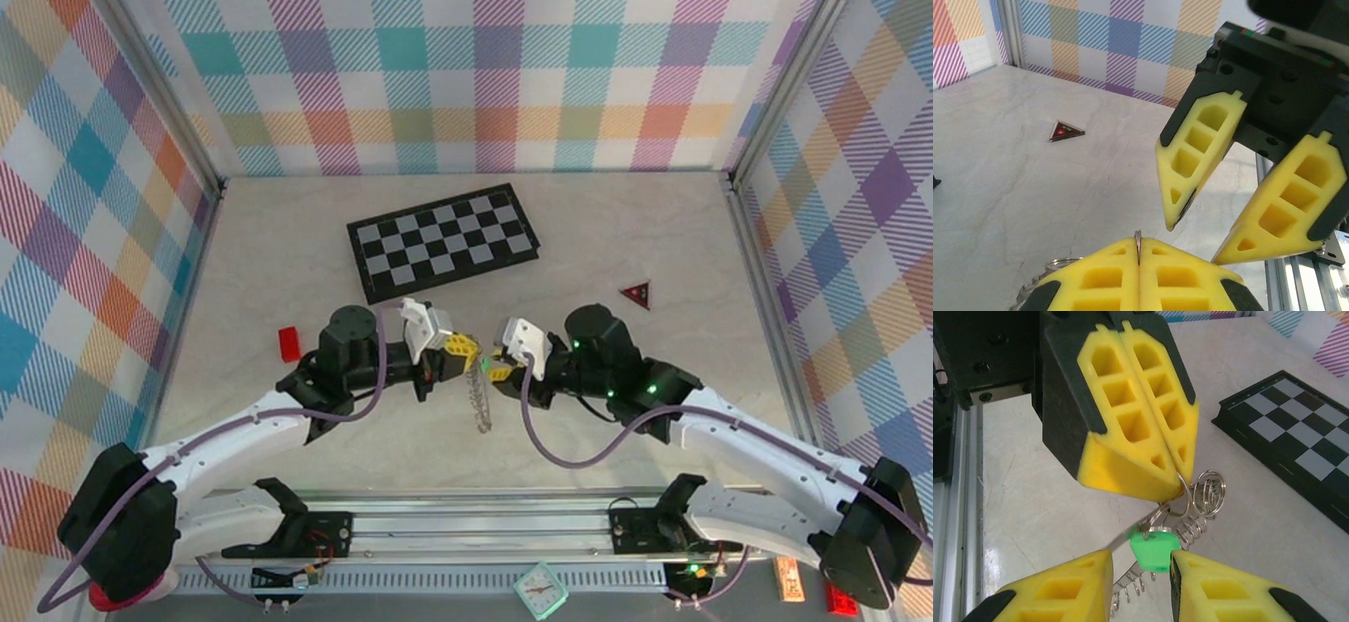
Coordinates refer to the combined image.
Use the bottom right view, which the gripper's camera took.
depth of the green-headed key at column 1154, row 549
Answer in centimeters. Digits only. 10.7
Going by depth from the camera, is the spot at column 1062, row 528 the nearer one relative to the spot at column 1267, row 375? Answer yes or no. Yes.
I'd like to know which is nearer the camera: the spot at column 1322, row 339 or the spot at column 1186, row 494. spot at column 1186, row 494
From where this photo was taken, how far away is the spot at column 1261, row 398? Answer in centimeters. Digits only. 41.7
Where along the depth axis is the spot at column 1236, row 497, counting from the camera? Answer in centimeters. Digits only. 34.7
Give me the range from the camera to the spot at column 1231, row 323. Answer in centimeters. Digits only. 66.9
Judging from the image, how far is the spot at column 1231, row 323 from the green-headed key at column 1154, row 549? Answer in centimeters. Digits only. 74.0
